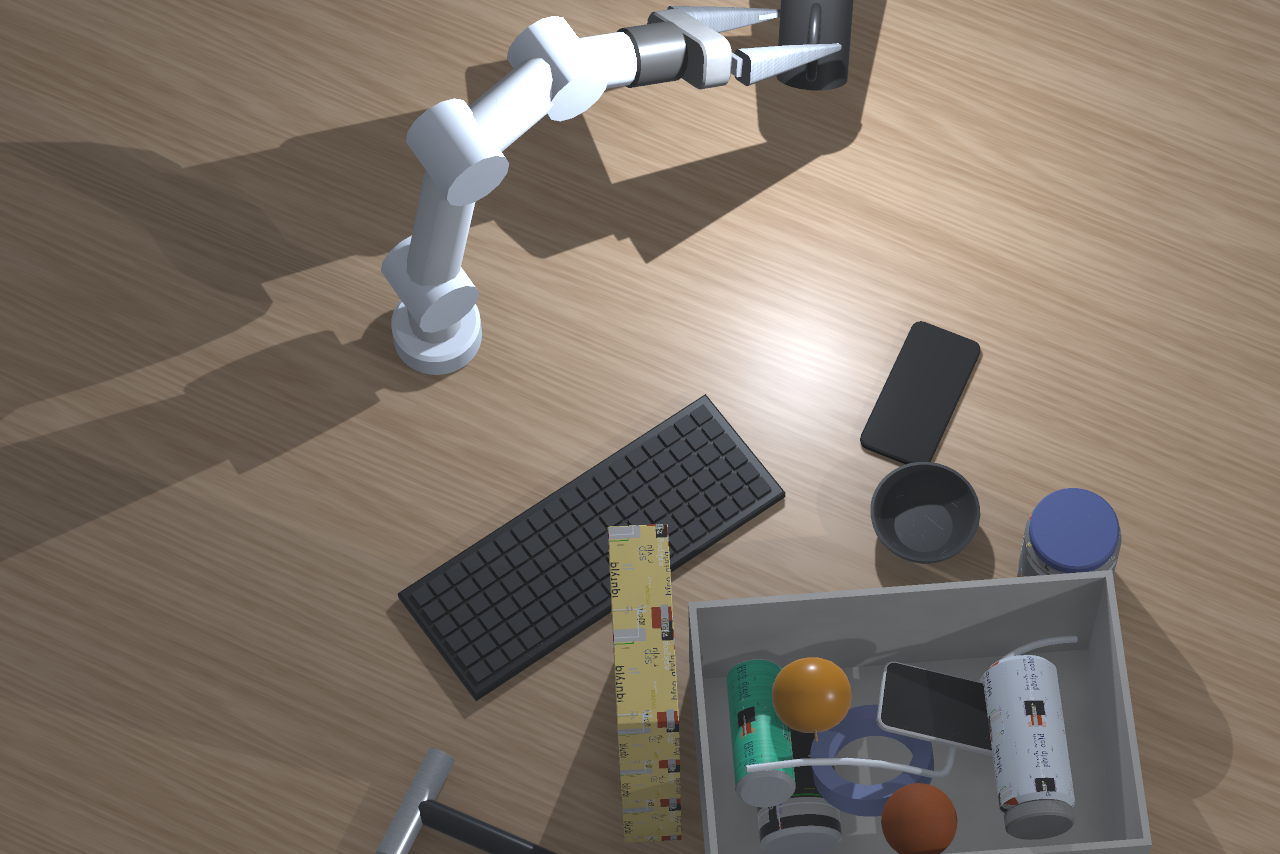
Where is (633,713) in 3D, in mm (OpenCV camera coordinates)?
(-5, 241, 3076)

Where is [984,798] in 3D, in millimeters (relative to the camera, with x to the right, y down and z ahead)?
(316, 341, 3348)

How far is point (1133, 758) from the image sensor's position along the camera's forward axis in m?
3.185

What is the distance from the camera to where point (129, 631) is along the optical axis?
344.0 centimetres

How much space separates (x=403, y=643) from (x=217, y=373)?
0.343 meters

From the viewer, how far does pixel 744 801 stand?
127.48 inches

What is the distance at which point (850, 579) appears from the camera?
3450mm

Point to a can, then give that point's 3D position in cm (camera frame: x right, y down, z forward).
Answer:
[758, 734], at (10.5, 27.3, 323.9)

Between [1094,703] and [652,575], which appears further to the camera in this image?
[1094,703]

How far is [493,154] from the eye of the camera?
326.8 centimetres

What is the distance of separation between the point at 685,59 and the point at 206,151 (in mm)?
547

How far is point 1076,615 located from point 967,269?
0.424 m

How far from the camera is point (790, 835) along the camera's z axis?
128.61 inches

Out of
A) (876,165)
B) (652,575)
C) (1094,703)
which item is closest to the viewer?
(652,575)

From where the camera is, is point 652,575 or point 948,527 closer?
point 652,575

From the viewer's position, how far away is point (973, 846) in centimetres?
332.8

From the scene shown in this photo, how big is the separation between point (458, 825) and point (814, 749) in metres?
0.334

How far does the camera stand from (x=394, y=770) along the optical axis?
11.068 feet
